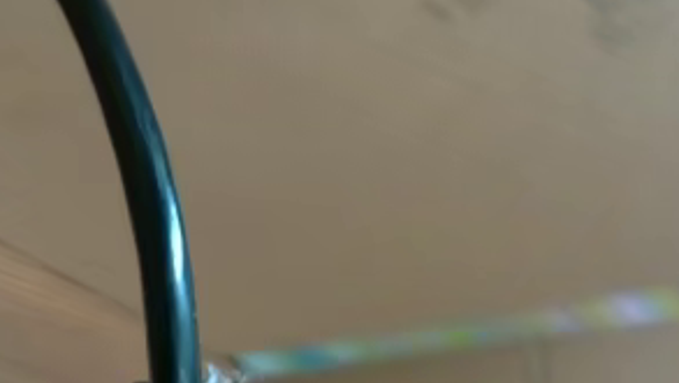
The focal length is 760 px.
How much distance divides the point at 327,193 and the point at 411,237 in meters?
0.15

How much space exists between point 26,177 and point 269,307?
0.43 m

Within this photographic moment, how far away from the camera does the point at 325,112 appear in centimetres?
62.9

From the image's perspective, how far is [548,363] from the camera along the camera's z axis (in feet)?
3.58

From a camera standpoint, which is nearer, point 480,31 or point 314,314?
point 480,31

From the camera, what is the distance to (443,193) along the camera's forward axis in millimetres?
768

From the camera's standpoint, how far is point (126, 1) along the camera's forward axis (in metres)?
0.49

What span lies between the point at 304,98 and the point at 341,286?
0.41 meters

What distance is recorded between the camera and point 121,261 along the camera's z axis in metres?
0.84

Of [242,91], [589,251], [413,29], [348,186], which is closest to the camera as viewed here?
[413,29]

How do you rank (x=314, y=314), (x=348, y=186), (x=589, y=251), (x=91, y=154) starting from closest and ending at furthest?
1. (x=91, y=154)
2. (x=348, y=186)
3. (x=589, y=251)
4. (x=314, y=314)

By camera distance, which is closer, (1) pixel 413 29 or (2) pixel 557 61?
(1) pixel 413 29

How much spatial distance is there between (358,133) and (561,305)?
20.73 inches

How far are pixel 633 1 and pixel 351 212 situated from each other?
1.112 ft

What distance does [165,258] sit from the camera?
0.282ft

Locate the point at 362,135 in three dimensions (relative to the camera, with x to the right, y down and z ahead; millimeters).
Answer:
(18, -48, 666)

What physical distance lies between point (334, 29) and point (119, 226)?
357 millimetres

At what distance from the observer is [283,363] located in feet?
4.02

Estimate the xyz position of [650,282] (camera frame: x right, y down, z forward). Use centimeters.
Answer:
(36.9, 10.8, 100.6)

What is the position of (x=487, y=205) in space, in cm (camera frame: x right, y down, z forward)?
(14.4, 1.3, 80.1)

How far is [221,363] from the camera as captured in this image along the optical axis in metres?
1.18

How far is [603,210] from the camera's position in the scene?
825mm

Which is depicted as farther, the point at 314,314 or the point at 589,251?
the point at 314,314
